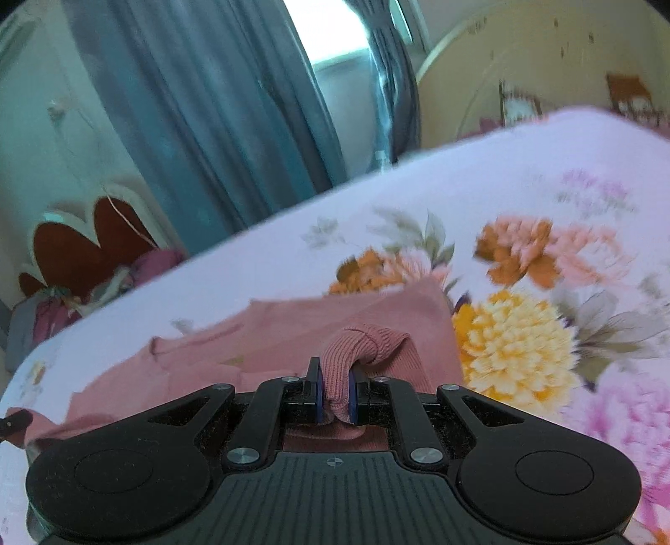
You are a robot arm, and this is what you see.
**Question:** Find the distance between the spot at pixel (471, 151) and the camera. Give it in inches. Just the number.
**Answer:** 17.5

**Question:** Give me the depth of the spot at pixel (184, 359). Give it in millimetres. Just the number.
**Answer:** 330

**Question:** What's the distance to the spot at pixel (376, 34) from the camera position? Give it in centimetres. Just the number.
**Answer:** 86.2

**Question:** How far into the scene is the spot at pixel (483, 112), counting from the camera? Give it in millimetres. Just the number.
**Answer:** 1100

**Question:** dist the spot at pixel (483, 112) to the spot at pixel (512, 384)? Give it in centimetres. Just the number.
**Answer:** 134.9

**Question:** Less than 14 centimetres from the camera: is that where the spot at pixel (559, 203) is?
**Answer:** no

